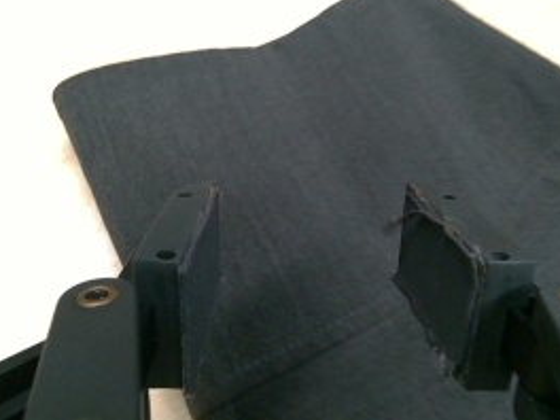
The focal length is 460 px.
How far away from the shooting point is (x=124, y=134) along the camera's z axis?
174mm

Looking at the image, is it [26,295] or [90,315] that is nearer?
[90,315]

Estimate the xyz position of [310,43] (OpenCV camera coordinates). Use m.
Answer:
(0.014, -0.076, 0.208)

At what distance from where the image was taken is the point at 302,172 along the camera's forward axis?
18.1 cm

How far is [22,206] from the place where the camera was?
0.16 metres

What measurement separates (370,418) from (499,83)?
0.15 meters

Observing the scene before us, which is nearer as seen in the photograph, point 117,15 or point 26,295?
point 26,295

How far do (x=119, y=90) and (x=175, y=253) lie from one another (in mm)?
126

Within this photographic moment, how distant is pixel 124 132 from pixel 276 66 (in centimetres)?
7.3

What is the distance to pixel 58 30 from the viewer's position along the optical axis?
208 millimetres

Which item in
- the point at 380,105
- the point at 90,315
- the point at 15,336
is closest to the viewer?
the point at 90,315

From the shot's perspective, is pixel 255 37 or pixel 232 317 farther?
pixel 255 37

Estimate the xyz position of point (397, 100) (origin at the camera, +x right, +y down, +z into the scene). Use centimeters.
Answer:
(5.0, -4.7, 19.7)

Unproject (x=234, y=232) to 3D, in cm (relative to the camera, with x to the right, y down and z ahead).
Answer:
(-1.7, 0.8, 16.9)

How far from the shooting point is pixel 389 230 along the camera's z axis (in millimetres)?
177

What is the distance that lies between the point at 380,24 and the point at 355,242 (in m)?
0.11

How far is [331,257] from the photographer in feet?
0.56

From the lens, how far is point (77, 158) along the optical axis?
17.6 centimetres

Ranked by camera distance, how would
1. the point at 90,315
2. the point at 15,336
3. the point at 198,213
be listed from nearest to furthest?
the point at 90,315, the point at 198,213, the point at 15,336

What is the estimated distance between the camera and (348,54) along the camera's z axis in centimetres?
20.5

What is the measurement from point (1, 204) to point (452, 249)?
15.2 cm

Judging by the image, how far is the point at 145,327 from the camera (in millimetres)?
73

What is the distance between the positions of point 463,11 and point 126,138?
0.541 feet
